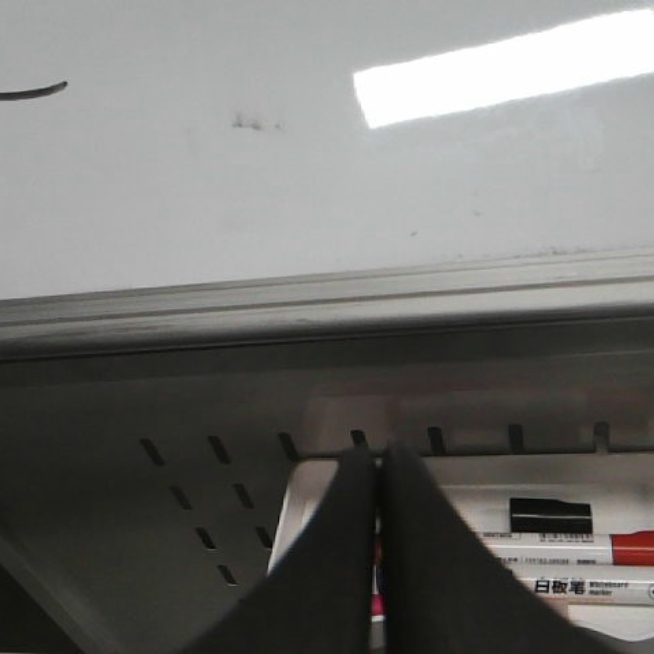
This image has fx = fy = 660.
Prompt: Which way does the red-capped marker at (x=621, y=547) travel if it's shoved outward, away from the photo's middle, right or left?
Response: Right.

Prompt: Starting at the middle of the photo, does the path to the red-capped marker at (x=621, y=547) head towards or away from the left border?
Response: Away from.

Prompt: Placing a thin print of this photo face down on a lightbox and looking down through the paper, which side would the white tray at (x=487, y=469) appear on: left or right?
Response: Left.

